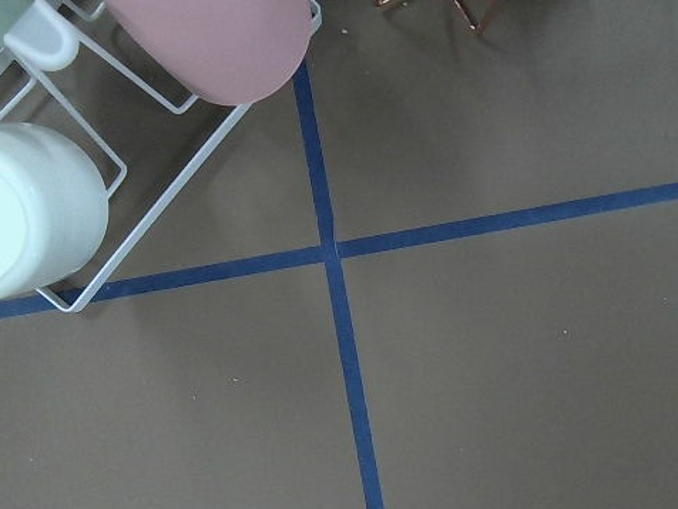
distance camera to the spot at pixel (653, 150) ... 38.9cm.
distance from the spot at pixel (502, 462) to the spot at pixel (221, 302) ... 18.5cm.
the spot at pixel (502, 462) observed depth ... 37.4cm.
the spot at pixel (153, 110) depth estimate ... 39.1cm.
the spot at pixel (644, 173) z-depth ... 38.8cm.
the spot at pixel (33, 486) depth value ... 37.3cm.
